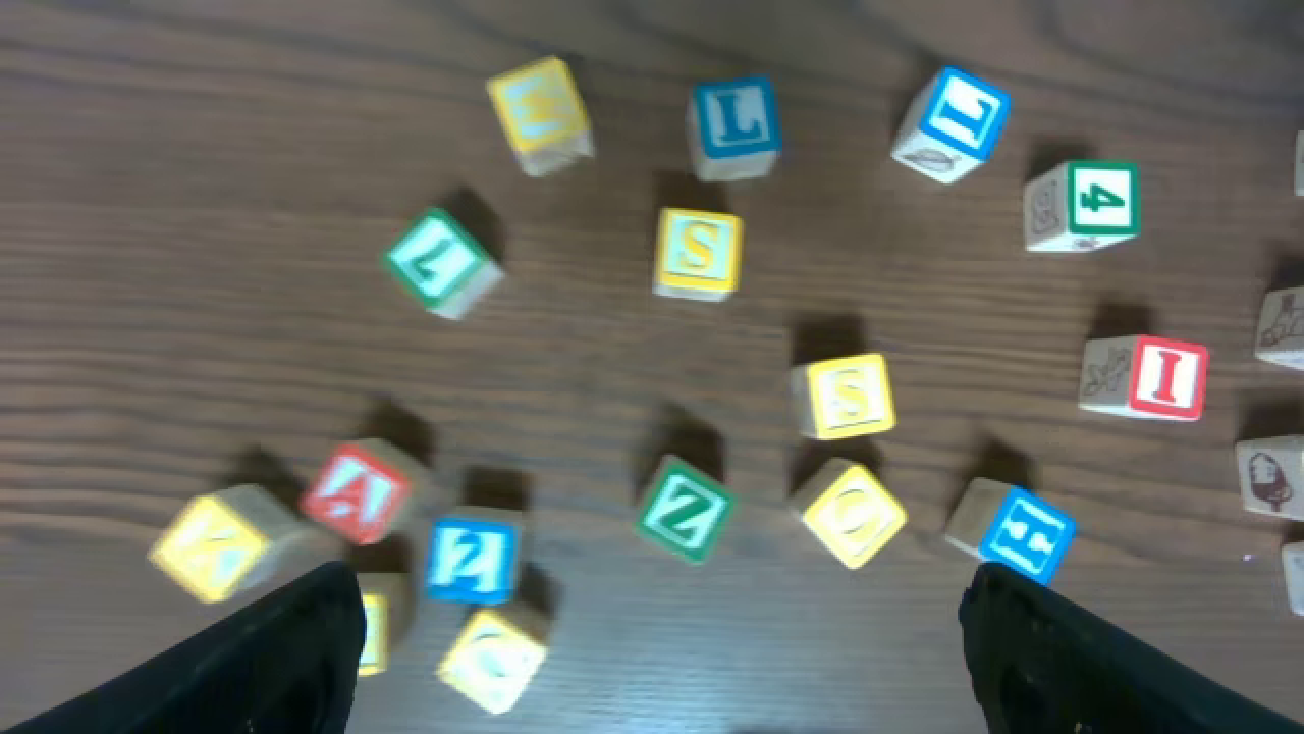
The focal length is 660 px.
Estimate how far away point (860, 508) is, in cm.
25.4
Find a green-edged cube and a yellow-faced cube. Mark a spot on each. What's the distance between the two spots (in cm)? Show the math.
Green-edged cube: at (689, 502), depth ≈ 25.2 cm
Yellow-faced cube: at (699, 235), depth ≈ 25.7 cm
Difference across the image ≈ 10.2 cm
Depth difference = 25.7 - 25.2 = 0.5 cm
Straight-line distance = √(difference across the image² + depth difference²) = √(10.2² + 0.5²) = 10.2 cm
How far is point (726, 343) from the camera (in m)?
0.285
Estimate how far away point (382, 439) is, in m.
0.278
